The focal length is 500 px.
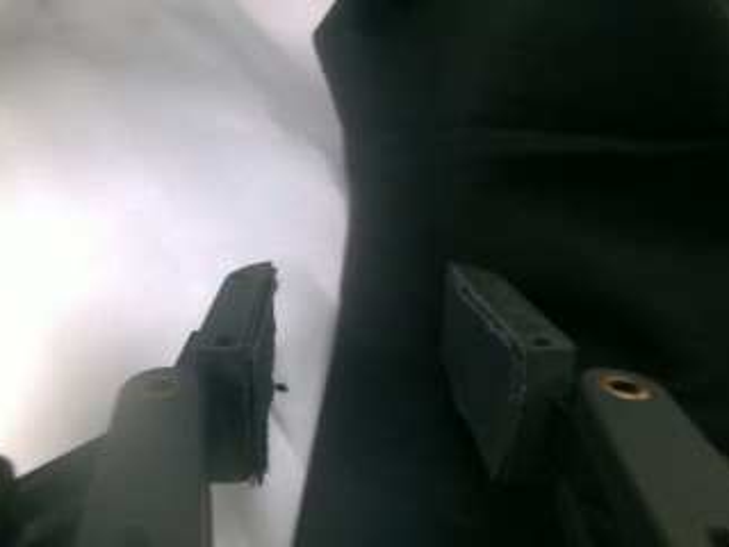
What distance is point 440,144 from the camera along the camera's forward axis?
0.142 meters

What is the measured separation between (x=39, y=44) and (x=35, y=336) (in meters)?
0.116

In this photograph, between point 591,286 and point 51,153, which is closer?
point 591,286

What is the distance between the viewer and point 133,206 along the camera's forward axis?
13.6 cm

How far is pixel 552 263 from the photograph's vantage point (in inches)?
4.63

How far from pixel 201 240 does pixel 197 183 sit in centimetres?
2.0

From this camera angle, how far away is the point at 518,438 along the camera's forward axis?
0.075 m

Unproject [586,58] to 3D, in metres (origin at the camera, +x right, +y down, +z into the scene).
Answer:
(0.053, -0.052, 0.125)

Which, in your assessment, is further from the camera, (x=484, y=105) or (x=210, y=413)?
(x=484, y=105)

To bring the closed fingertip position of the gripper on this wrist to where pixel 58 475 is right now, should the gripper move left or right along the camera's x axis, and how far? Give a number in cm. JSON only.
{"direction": "left", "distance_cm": 3.6}

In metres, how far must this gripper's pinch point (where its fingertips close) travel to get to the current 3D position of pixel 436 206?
0.037

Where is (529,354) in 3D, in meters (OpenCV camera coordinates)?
(0.023, 0.011, 0.071)

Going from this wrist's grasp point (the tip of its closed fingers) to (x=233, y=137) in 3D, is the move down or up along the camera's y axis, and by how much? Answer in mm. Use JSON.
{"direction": "up", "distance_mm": 48}

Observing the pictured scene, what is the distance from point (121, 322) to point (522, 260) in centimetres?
9.8

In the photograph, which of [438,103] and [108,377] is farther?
[438,103]

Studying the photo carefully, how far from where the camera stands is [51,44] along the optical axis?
0.545 ft

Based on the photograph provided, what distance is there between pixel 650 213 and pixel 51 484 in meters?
0.133

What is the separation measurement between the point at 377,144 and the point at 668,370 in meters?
0.096

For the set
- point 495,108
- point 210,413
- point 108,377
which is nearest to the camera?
point 210,413

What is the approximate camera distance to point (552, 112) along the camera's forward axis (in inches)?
5.30

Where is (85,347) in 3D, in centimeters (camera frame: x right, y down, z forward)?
(-6.8, 1.8, 11.4)

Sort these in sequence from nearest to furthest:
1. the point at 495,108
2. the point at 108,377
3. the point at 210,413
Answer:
the point at 210,413 < the point at 108,377 < the point at 495,108

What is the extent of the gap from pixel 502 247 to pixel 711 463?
68mm

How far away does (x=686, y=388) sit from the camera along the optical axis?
0.342 feet

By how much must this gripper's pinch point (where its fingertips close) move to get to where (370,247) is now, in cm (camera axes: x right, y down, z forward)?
(0.4, -1.3, 1.5)

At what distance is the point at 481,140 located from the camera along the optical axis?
5.49 inches

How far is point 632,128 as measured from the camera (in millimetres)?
133
